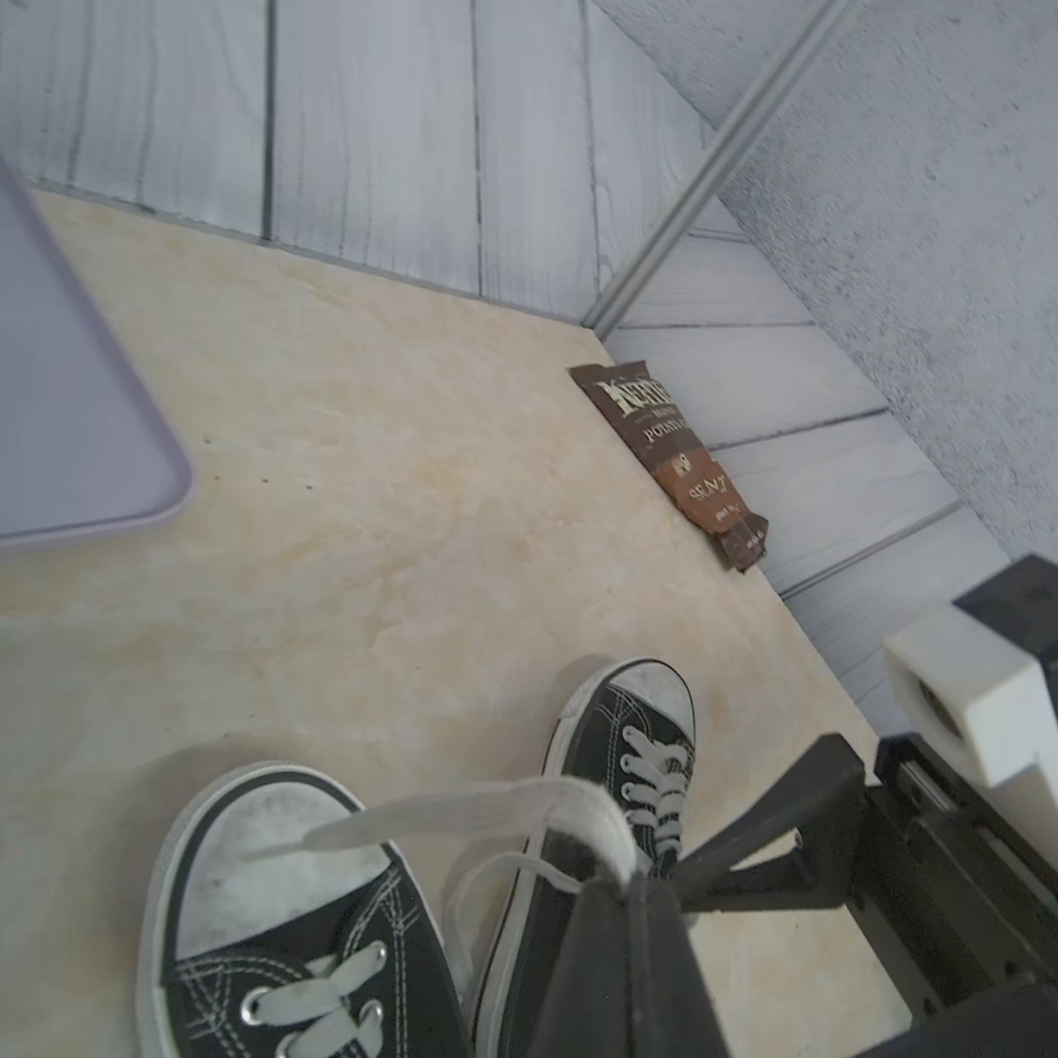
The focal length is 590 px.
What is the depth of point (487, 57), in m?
0.47
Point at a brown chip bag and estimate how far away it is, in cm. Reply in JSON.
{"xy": [630, 398], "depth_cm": 67.3}
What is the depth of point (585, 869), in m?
0.28
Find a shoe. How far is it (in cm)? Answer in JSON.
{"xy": [290, 942], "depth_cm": 19.4}
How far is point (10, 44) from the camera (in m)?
0.30
